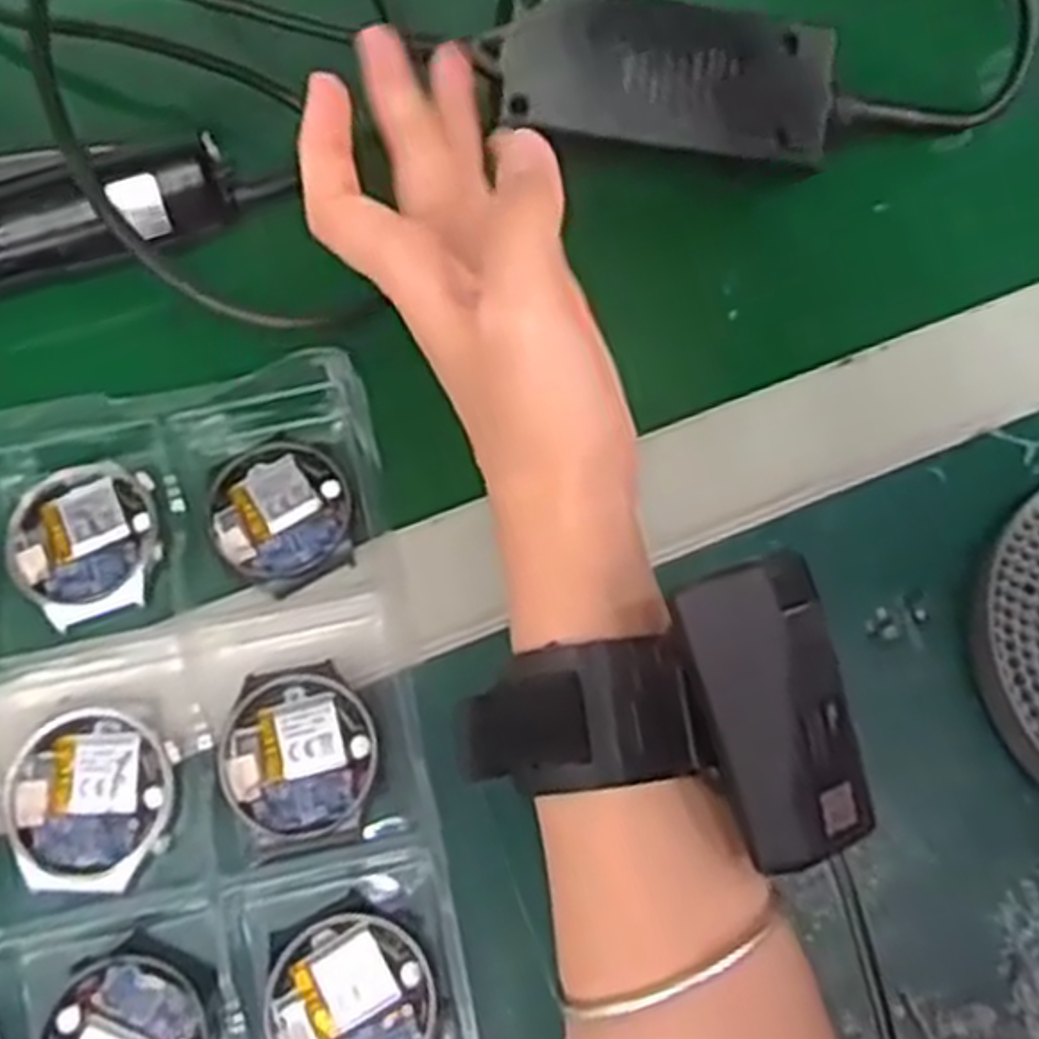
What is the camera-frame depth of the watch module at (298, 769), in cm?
36.0
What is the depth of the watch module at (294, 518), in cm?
39.4
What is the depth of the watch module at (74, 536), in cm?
38.9
